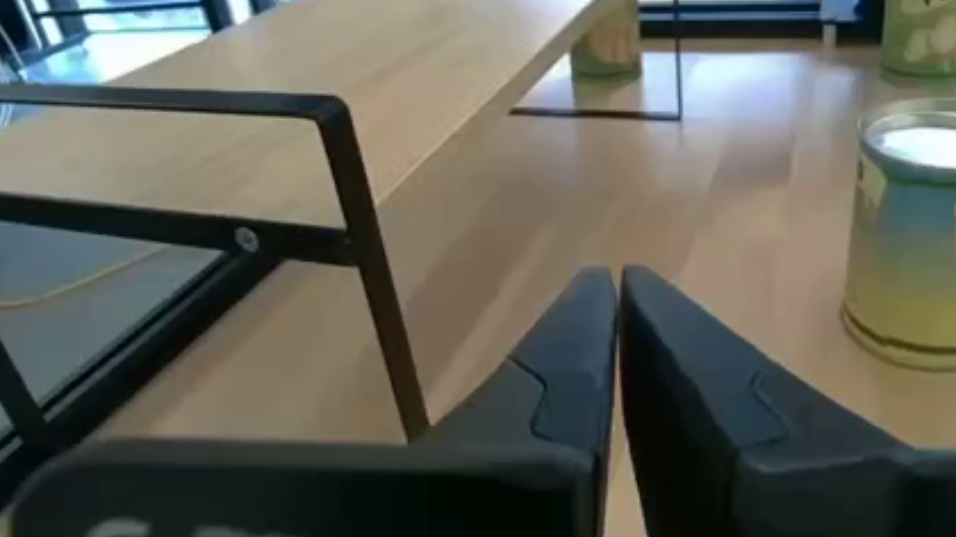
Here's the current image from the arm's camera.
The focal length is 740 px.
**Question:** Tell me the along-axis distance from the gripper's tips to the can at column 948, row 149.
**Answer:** About 18.6 centimeters.

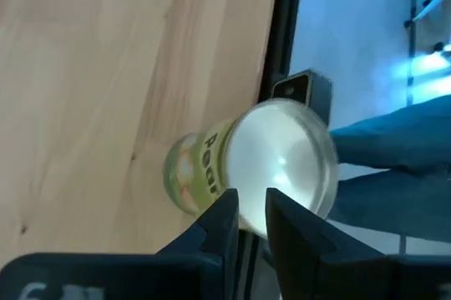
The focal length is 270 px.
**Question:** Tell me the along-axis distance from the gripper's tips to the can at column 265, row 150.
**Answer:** About 2.3 centimeters.

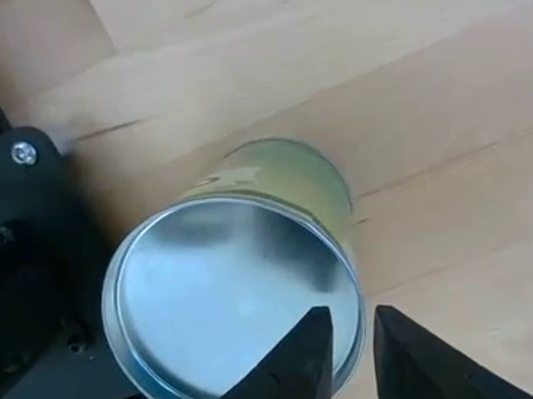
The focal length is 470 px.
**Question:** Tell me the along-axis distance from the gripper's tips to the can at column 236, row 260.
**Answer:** About 1.6 centimeters.

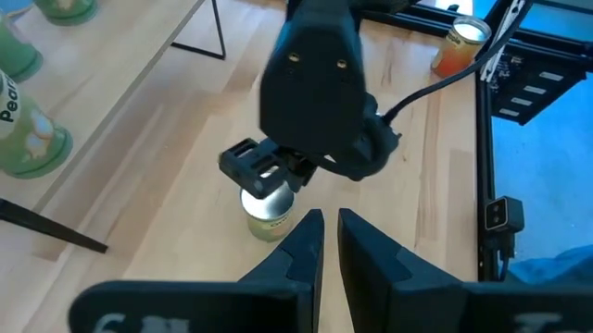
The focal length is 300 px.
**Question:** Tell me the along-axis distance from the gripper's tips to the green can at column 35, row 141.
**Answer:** About 17.0 centimeters.

